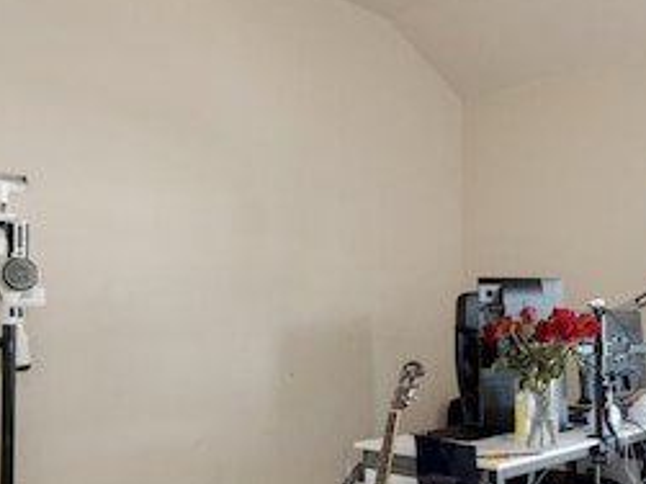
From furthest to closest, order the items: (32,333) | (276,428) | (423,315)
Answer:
(423,315)
(276,428)
(32,333)

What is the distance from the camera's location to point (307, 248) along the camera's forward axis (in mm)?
3705

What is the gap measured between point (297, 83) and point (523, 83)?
1251mm

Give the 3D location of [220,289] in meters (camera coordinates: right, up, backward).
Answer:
(-0.43, -0.22, -3.41)

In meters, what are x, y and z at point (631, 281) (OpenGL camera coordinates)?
(1.50, -0.19, -3.51)

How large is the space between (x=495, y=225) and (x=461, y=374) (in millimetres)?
1479

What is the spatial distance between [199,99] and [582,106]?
6.13 ft

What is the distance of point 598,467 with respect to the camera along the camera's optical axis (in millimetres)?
3023

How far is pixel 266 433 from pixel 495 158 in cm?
196

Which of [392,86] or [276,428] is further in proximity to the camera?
[392,86]

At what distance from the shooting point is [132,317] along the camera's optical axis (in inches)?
124

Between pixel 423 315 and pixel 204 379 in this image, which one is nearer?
pixel 204 379

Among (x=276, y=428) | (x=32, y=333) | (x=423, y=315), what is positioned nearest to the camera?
(x=32, y=333)

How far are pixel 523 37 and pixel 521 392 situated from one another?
6.81ft

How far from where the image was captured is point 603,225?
12.0ft

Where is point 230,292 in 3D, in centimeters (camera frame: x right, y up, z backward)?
(-39, -23, -343)

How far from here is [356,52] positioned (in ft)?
13.1

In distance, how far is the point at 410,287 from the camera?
4.10 metres

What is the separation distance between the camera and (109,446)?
3.05 metres

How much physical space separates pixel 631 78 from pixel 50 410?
9.65ft

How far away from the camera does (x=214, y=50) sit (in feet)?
11.5

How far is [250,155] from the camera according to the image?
3.57 m
